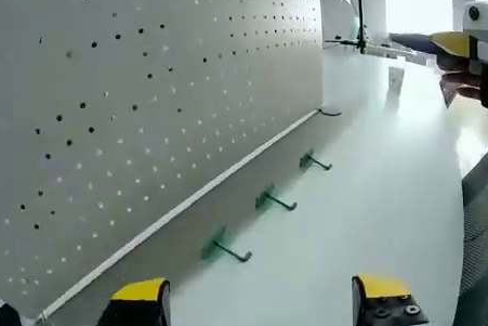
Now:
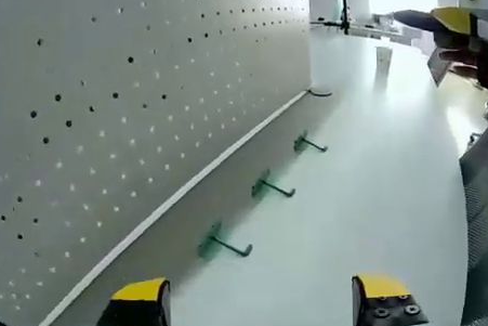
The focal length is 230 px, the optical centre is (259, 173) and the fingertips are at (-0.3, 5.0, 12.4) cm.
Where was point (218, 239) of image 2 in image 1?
[221, 245]
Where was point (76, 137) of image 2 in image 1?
[96, 142]
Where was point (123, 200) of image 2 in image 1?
[136, 203]
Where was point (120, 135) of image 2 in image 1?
[137, 144]
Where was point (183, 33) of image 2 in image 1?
[199, 53]
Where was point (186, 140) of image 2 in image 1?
[198, 152]
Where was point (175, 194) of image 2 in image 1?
[184, 202]
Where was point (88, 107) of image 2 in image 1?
[109, 116]
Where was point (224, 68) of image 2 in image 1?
[237, 87]
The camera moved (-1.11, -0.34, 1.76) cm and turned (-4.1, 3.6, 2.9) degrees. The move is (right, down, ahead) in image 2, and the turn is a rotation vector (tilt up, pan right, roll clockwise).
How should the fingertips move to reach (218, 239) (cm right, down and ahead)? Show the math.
Same point in image 1: (221, 245)
Lens distortion: small
With the camera's turn undone = (221, 245) rotated by (4.1, -3.6, -2.9) degrees = (210, 230)
Shift in y = 230 - 239 = -9 px, too small to triangulate
Depth by eye ≈ 21.8 cm
Right of the camera ≈ -4.0 cm
Down from the camera ≈ 6.5 cm
From the fingertips = (right, down, depth) - fingertips = (-4.0, 6.5, 21.8) - (-0.3, 5.0, 12.4) = (-3.7, 1.5, 9.4) cm
Between the fingers? no
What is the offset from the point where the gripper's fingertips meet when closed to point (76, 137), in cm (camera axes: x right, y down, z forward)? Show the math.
Same point in image 1: (96, 142)
Lens distortion: too large to triangulate
Depth by eye ≈ 15.0 cm
Right of the camera ≈ -15.9 cm
Down from the camera ≈ -3.2 cm
From the fingertips = (right, down, depth) - fingertips = (-15.9, -3.2, 15.0) - (-0.3, 5.0, 12.4) = (-15.6, -8.2, 2.6) cm
Between the fingers? no
